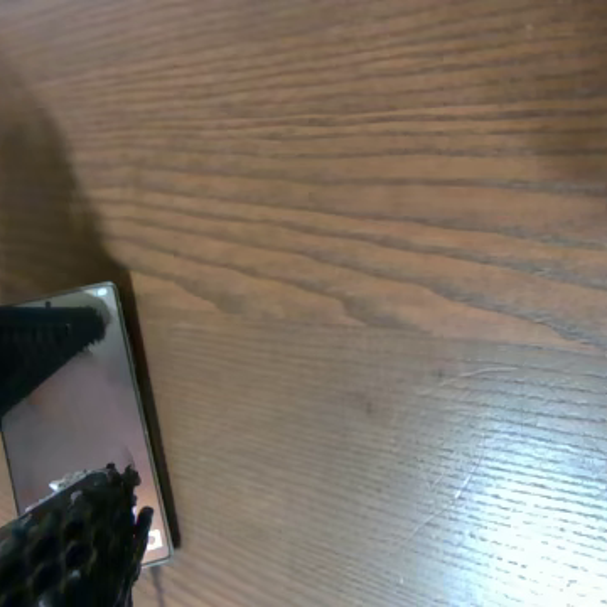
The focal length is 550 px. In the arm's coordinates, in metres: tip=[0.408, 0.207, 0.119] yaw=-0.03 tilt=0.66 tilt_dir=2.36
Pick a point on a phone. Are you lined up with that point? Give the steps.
Phone: at (73, 430)
Spot straight below the gripper: (552, 397)
Offset right in the image ≈ -0.268 m
Offset up in the image ≈ -0.041 m
Image right, in the arm's axes = (cos(yaw), sin(yaw)) = (cos(-0.03), sin(-0.03)) = (1.000, -0.030)
Image up, in the arm's axes = (-sin(yaw), cos(yaw)) = (0.030, 1.000)
Move = offset right × image right + offset up × image up = -0.268 × (1.000, -0.030) + (-0.041) × (0.030, 1.000) = (-0.269, -0.033) m
Target = tip + move = (0.408, 0.207) + (-0.269, -0.033) = (0.139, 0.174) m
Length of the move = √((-0.269)² + (-0.033)²) = 0.271 m
Lined up (within 0.02 m)? 0.271 ≥ 0.02, so no
